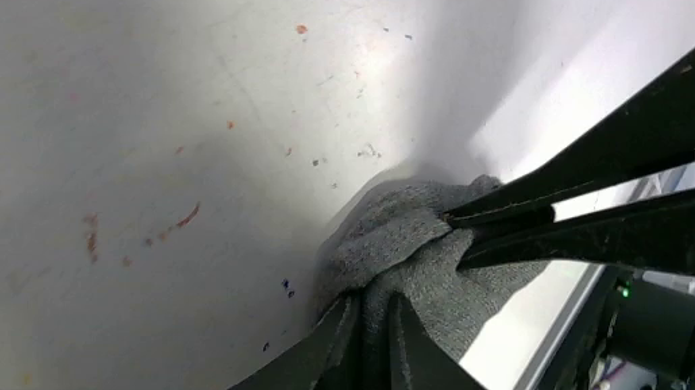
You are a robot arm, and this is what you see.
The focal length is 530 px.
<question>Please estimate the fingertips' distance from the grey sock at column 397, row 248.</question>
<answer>1.8 cm</answer>
